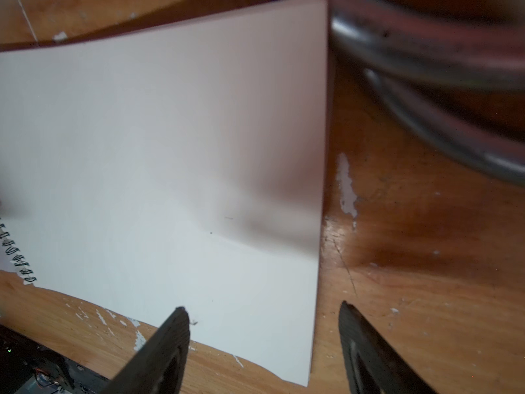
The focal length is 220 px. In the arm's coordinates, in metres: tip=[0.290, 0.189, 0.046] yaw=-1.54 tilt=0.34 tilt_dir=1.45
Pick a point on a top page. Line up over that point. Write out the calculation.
Top page: at (161, 153)
Going straight down, the gripper lands at: (285, 266)
Offset right in the picture ≈ -0.066 m
Offset up in the picture ≈ 0.056 m
Picture right, in the arm's axes = (cos(yaw), sin(yaw)) = (cos(-1.54), sin(-1.54)) = (0.031, -1.000)
Picture up, in the arm's axes = (-sin(yaw), cos(yaw)) = (1.000, 0.031)
Move = offset right · picture right + offset up · picture up = -0.066 · (0.031, -1.000) + 0.056 · (1.000, 0.031) = (0.054, 0.068) m
Goal = tip + move = (0.290, 0.189) + (0.054, 0.068) = (0.344, 0.257) m
Length of the move = √(0.054² + 0.068²) = 0.087 m
Already lined up (within 0.02 m)? 0.087 ≥ 0.02, so no
